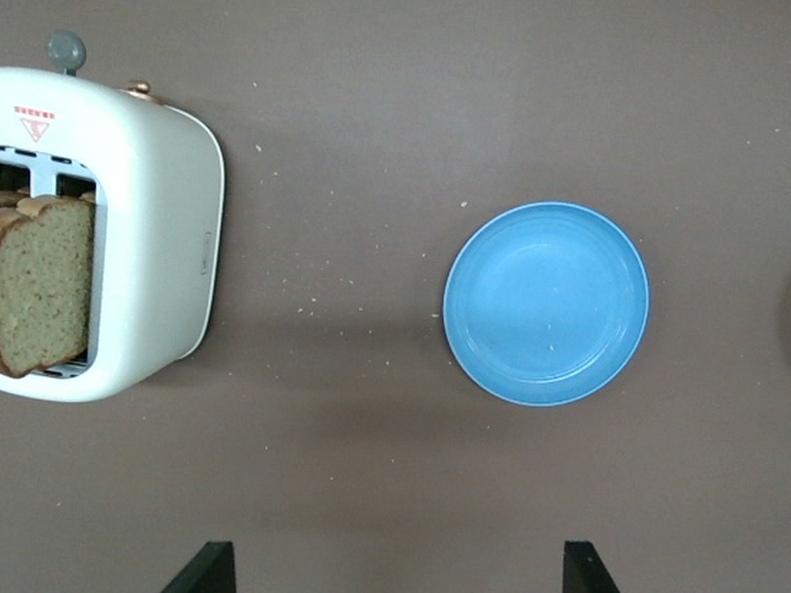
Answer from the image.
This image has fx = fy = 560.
(1) To lose sight of the toaster as quickly as possible by panning, which way should the camera go, left or right?
Solution: right
(2) Would you need to add to the toaster's x-coordinate to reach the centre's x?
Solution: yes
